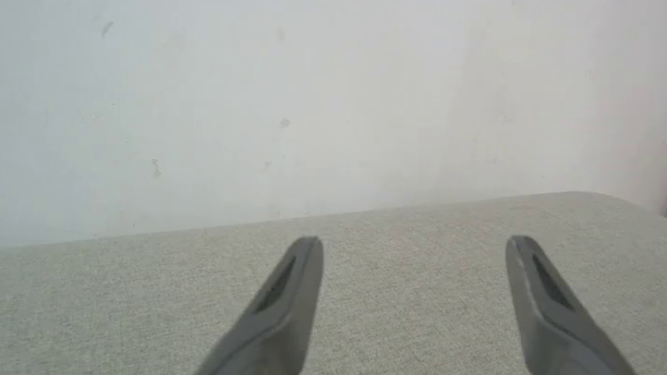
<question>The white wall at pixel 257,30 from the spot at pixel 28,326, distance?
A: 324 mm
B: 213 mm</question>
<answer>A</answer>
<question>Which one is closer up, the spot at pixel 457,127 or the spot at pixel 627,231?
A: the spot at pixel 457,127
B: the spot at pixel 627,231</question>
<answer>B</answer>
<question>the white wall at pixel 257,30 or the spot at pixel 28,326 nearer to camera
A: the white wall at pixel 257,30
B: the spot at pixel 28,326</question>
<answer>B</answer>
<question>how far away is the spot at pixel 527,114 from the camera in this shot
A: 629 mm
B: 1045 mm</question>
<answer>A</answer>
<question>Would the spot at pixel 219,72 be farther from the viewpoint than the spot at pixel 421,193?
A: Yes
B: No</question>
<answer>B</answer>
<question>Report the point-to-point distance between the spot at pixel 457,127 and the spot at pixel 363,27.
A: 845 mm
B: 1798 mm
C: 397 mm
D: 187 mm</question>
<answer>D</answer>
<question>Estimate how far from the lens the spot at pixel 363,27 is.
A: 341 mm
B: 498 mm</question>
<answer>B</answer>
